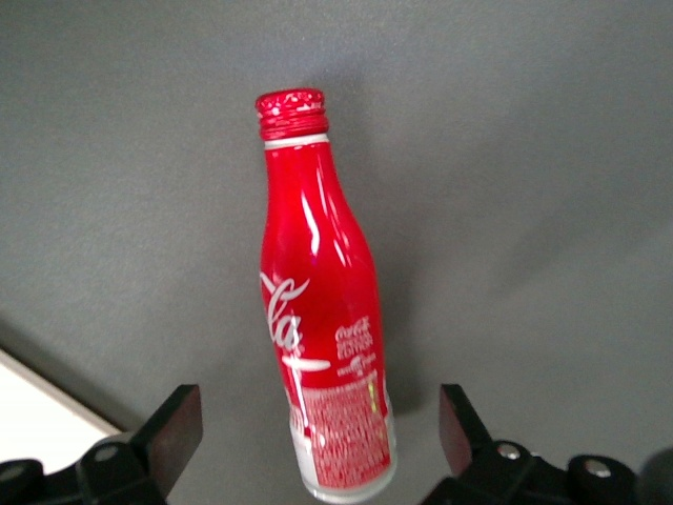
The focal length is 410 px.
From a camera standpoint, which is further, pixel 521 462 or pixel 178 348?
pixel 178 348

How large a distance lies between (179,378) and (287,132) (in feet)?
0.507

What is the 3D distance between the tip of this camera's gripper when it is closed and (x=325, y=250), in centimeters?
5.4

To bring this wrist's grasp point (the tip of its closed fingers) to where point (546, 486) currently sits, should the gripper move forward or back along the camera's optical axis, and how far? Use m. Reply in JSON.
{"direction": "back", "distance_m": 0.064}

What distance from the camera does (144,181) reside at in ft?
0.640

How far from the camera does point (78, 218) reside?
199mm

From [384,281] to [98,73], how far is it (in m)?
0.167

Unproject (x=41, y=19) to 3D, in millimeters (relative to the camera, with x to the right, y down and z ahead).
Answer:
(-130, -102, 175)

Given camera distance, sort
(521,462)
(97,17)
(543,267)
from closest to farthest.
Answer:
(521,462) → (97,17) → (543,267)

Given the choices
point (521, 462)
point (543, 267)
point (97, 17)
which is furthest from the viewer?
point (543, 267)

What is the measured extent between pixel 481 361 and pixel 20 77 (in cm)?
26.8

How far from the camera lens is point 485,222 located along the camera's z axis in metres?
0.205

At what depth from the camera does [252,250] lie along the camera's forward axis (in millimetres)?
206

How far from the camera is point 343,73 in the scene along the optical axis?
18.4 centimetres

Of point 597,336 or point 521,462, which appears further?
point 597,336

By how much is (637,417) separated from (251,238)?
0.250m

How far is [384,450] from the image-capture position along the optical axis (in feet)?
0.628

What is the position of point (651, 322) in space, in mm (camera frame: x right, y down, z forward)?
(173, 39, 224)

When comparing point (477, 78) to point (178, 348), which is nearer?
point (477, 78)

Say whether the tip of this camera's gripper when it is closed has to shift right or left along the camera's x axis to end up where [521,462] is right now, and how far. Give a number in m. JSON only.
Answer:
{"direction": "right", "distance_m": 0.050}

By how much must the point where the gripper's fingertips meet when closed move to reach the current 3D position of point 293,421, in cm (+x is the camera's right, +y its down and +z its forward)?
(-1.2, 2.5, 3.3)

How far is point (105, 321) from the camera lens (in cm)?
21.5

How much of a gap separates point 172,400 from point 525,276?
0.177 m

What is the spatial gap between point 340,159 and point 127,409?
0.610ft

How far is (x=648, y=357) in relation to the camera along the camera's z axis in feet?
0.754

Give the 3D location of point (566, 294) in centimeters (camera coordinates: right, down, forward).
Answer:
(12.1, 2.2, 21.7)

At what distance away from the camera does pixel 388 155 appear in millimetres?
195
